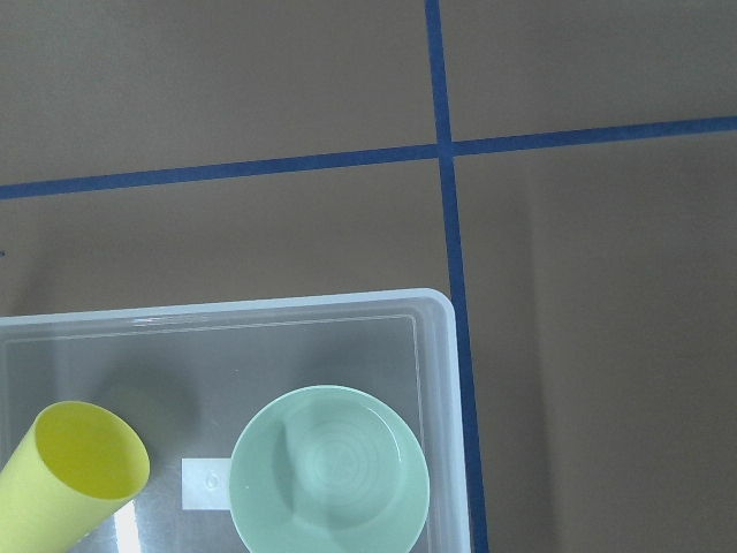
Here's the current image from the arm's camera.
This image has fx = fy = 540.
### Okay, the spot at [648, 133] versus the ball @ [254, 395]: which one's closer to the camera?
I don't see the ball anywhere in the frame.

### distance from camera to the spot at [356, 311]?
Close to 0.359 m.

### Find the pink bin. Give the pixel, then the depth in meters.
I don't see a pink bin.

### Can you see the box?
yes

